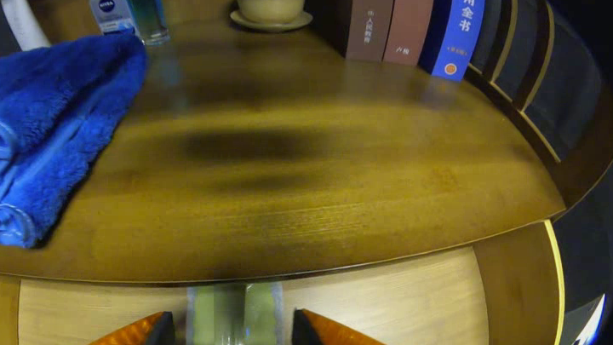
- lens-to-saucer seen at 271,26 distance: 24.5 cm.
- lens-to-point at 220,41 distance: 23.9 cm.
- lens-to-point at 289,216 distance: 12.2 cm.
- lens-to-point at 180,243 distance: 10.7 cm.
